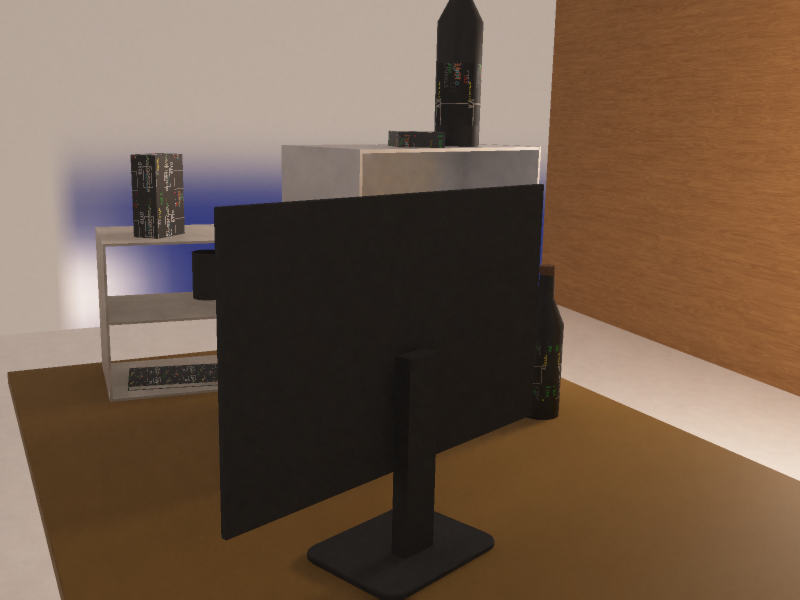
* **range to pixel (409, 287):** 3.6 feet
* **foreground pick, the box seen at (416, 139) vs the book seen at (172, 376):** the box
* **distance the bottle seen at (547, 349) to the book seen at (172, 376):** 2.7 feet
